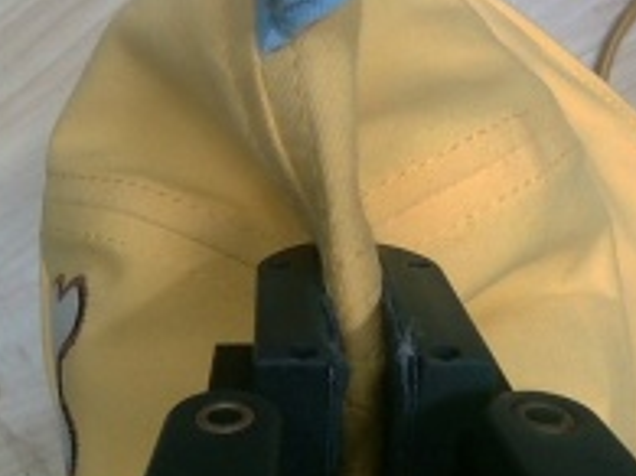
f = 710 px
Between point (x=148, y=171) and the yellow cap at (x=500, y=200), how far is it? Reply in plain English.
About 0.071 meters.
what is distance of the yellow cap at (x=500, y=200) to the camera
Reply in plain English.
0.142 meters or so.
Please report the distance between the lens and point (x=513, y=435). Reply in plain English.
The depth is 0.071 meters.
What's the range from the camera to point (x=8, y=223)? Reply in plain English.
Maybe 0.302 meters.
How far from the camera would you say point (x=148, y=171) is? Reply in plain English.
Its depth is about 0.145 meters.
Of point (x=125, y=148) and point (x=344, y=272), which lies nearer to the camera? Reply in plain English.
Point (x=344, y=272).
